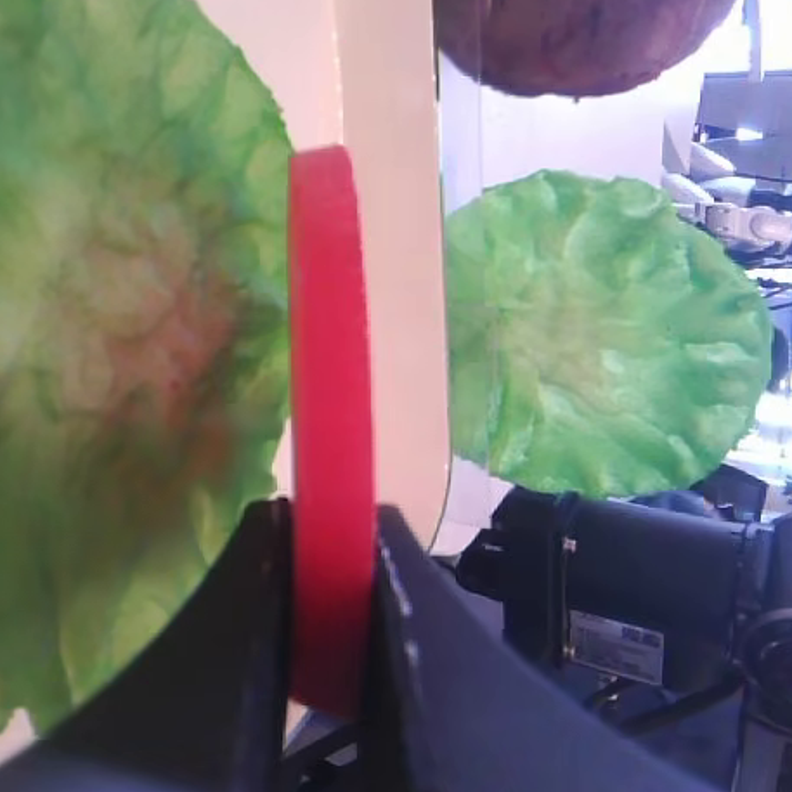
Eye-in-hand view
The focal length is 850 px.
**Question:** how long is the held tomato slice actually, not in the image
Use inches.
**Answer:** Physically, the held tomato slice is about 2.8 in in length.

